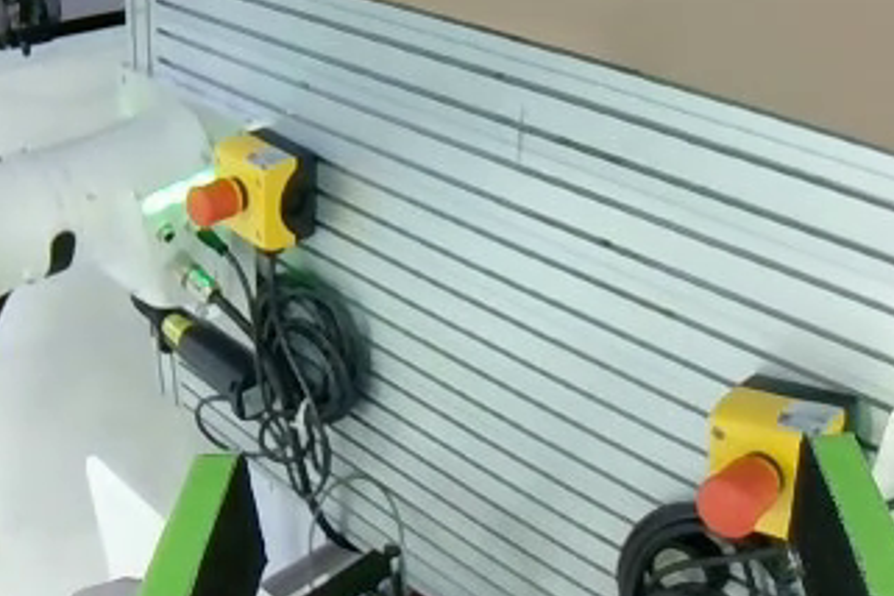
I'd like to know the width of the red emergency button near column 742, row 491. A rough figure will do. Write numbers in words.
Fifty millimetres
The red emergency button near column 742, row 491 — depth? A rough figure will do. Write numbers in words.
Five hundred twenty-eight millimetres
